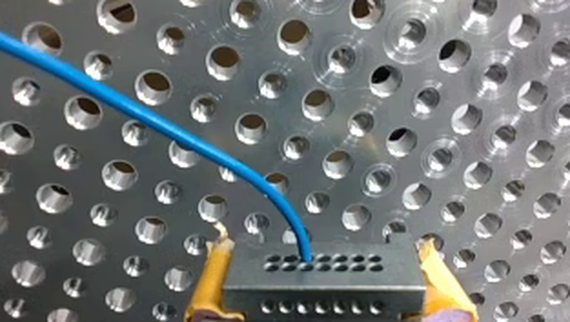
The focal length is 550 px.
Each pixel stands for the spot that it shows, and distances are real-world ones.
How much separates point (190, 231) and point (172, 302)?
1.11 inches

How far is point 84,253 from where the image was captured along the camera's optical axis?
0.564ft

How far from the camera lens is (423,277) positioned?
0.110 metres

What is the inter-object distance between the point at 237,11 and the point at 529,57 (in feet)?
0.271

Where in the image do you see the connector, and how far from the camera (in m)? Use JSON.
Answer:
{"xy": [325, 282], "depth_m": 0.110}

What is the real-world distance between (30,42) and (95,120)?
0.025 metres

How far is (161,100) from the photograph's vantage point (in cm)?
15.2

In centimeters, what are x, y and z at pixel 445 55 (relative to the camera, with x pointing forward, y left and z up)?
(15.5, -4.5, 3.0)

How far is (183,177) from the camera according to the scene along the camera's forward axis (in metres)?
0.162

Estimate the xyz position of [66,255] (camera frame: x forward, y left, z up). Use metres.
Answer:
(0.170, 0.066, -0.029)

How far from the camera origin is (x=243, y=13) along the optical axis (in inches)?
5.74

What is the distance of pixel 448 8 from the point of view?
14.7 cm

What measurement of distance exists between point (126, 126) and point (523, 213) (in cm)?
12.7

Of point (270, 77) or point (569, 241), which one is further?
point (569, 241)

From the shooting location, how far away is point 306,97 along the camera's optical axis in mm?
159

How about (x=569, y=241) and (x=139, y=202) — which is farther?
(x=569, y=241)

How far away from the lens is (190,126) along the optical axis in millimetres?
155

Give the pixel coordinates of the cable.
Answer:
(106, 100)
